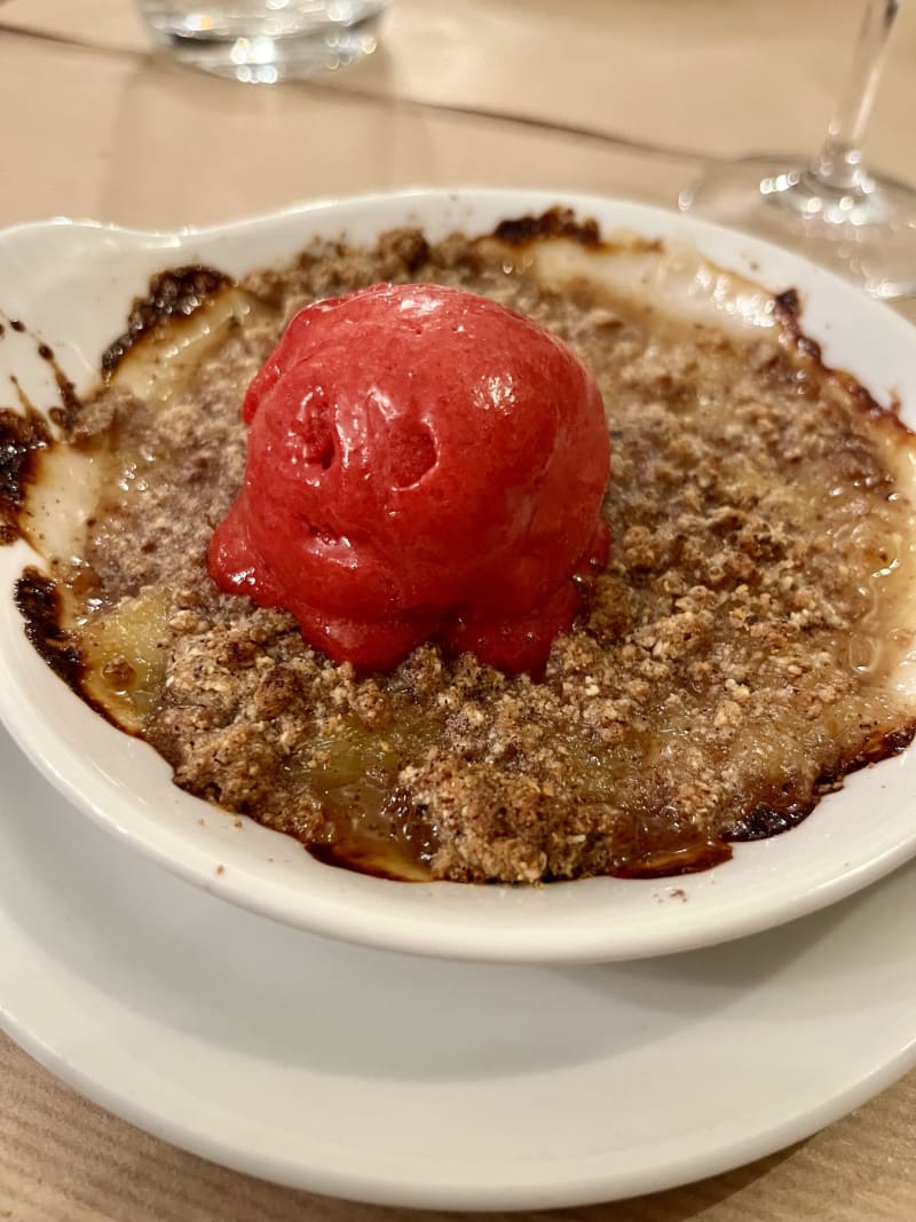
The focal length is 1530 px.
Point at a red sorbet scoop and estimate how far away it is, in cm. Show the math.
Location: (418, 479)
Edges: (208, 560), (601, 405)
Size in the image = sqrt((601 - 208)^2 + (560 - 405)^2) = 422 px
Actual size ≈ 5.6 cm
Depth = focal length * actual size / size in the image = 1530 * 5.6 / 422 = 20.3 cm
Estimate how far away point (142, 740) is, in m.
0.193
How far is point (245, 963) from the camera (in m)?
0.188
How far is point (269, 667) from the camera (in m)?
0.201
